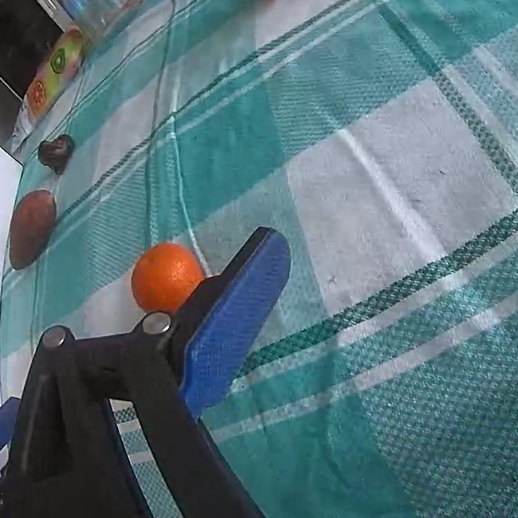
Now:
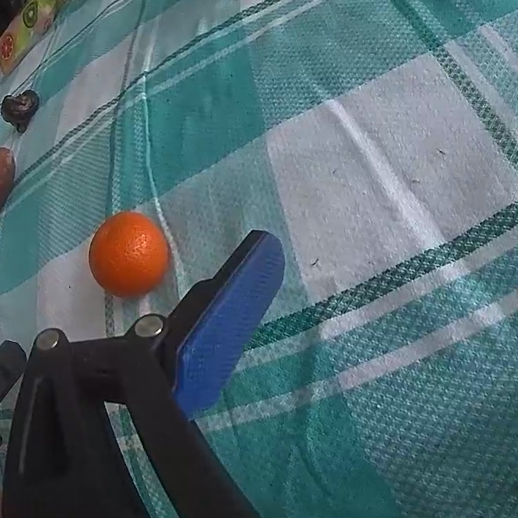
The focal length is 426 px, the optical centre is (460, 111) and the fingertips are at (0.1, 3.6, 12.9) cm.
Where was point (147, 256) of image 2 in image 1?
[184, 281]
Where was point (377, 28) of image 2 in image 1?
[380, 57]
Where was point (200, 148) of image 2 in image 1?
[227, 180]
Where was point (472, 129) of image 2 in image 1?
[468, 148]
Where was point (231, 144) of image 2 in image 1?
[255, 176]
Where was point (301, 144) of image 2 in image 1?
[317, 172]
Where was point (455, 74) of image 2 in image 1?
[452, 96]
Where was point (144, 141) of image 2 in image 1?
[177, 177]
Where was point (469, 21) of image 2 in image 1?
[465, 44]
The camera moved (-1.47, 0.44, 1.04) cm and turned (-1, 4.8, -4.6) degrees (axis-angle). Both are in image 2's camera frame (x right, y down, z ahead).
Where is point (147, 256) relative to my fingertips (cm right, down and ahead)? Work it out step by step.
In image 1: (184, 281)
Lens distortion: too large to triangulate
Estimated depth ~ 11.3 cm
Right of the camera ~ -11.0 cm
Down from the camera ~ 5.1 cm
Offset = (right, down, depth) - fingertips = (-11.0, 5.1, 11.3) - (0.1, 3.6, 12.9) = (-11.1, 1.5, -1.6) cm
Would the fingertips close on that exact spot? no
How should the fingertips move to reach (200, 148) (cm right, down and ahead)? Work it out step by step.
In image 1: (227, 180)
Lens distortion: too large to triangulate
Estimated depth ~ 16.0 cm
Right of the camera ~ -11.3 cm
Down from the camera ~ 1.6 cm
Offset = (right, down, depth) - fingertips = (-11.3, 1.6, 16.0) - (0.1, 3.6, 12.9) = (-11.4, -2.0, 3.1) cm
Would the fingertips close on that exact spot? no
